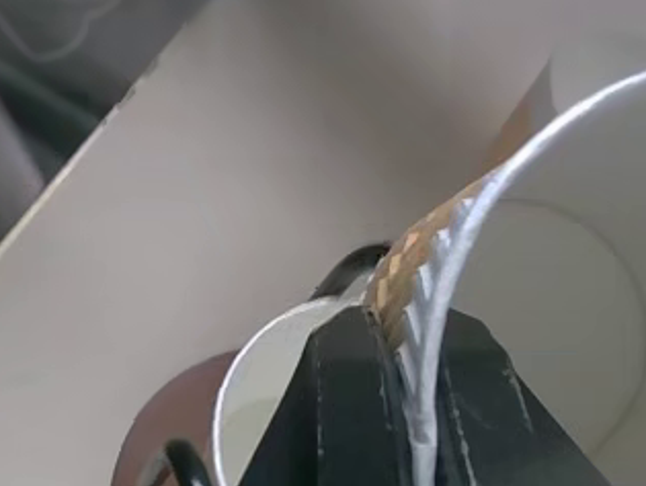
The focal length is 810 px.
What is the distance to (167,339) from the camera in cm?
29.6

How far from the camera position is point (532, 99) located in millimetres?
305

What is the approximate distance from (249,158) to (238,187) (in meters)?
0.01

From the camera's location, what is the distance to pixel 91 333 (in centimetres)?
28.9

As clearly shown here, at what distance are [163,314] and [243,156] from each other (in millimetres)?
76

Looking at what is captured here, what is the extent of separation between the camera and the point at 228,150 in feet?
1.10

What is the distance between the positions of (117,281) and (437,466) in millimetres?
249

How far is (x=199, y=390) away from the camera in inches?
11.32

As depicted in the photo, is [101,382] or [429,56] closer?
[101,382]

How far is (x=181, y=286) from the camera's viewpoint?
0.31 metres

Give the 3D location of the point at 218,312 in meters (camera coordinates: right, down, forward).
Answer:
(-0.039, 0.027, 0.306)

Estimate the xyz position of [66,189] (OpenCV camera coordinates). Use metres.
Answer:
(-0.098, -0.020, 0.308)

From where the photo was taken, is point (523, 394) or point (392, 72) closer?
point (523, 394)

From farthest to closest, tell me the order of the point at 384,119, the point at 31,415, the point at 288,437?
1. the point at 384,119
2. the point at 31,415
3. the point at 288,437

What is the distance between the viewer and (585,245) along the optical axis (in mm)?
137

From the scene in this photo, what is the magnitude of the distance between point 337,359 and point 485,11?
37.2cm

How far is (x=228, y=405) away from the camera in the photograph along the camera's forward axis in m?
0.20

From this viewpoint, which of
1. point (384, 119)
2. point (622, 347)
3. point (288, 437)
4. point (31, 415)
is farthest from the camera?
point (384, 119)

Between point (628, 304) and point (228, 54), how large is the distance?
24.7 cm

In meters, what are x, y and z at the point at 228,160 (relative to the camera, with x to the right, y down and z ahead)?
(-0.038, -0.033, 0.333)

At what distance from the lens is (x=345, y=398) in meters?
0.07

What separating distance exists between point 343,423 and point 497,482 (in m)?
0.01

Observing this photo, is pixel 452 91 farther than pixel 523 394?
Yes
